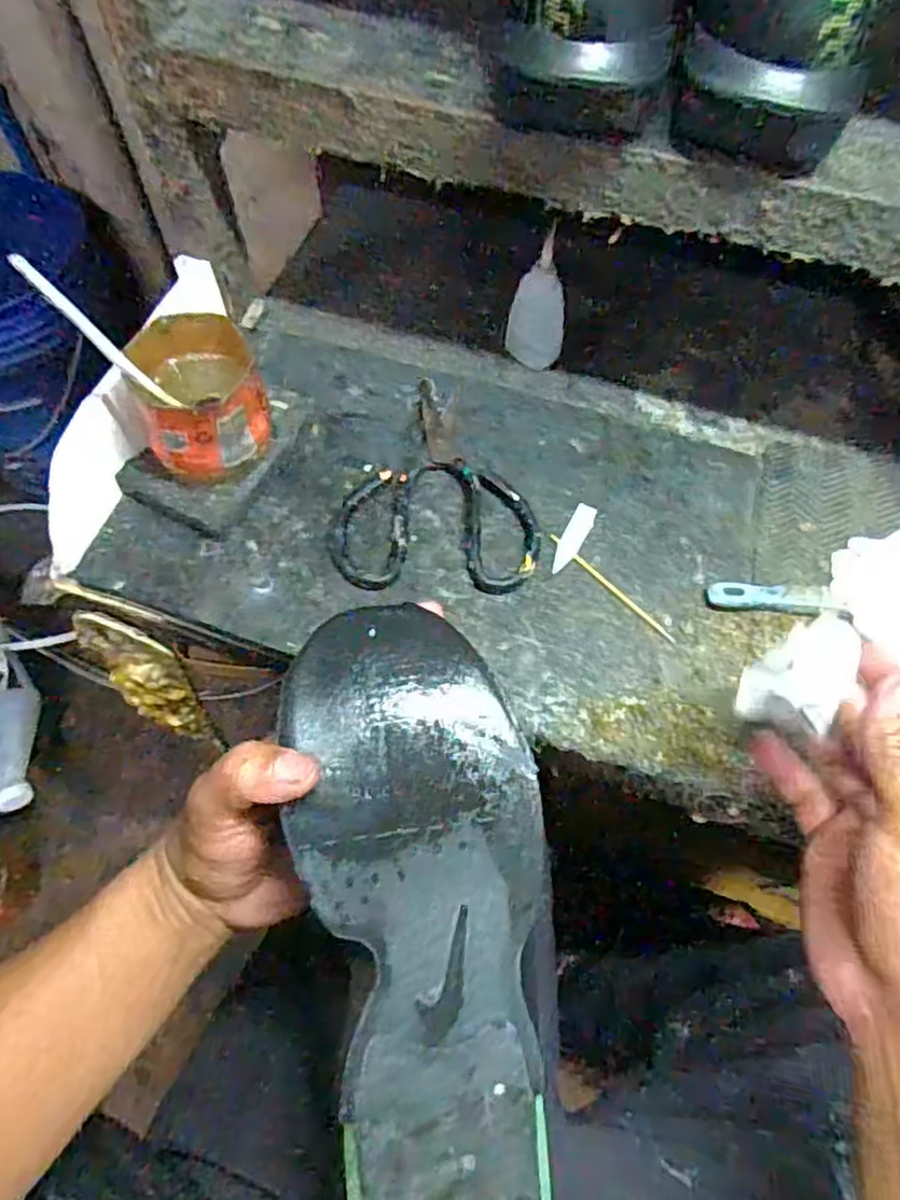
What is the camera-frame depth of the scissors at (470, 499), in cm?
48.5
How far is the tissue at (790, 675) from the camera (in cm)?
32.8
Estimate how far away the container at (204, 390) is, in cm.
45.8
